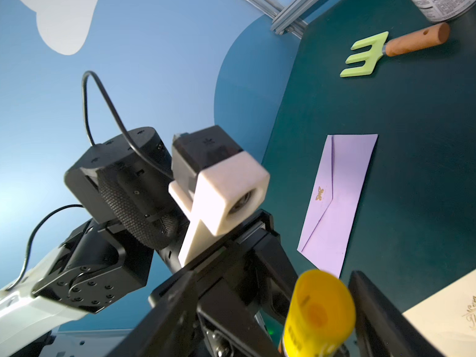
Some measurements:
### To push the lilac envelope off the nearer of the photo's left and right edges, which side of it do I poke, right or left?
left

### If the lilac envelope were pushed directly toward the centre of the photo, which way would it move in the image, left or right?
left

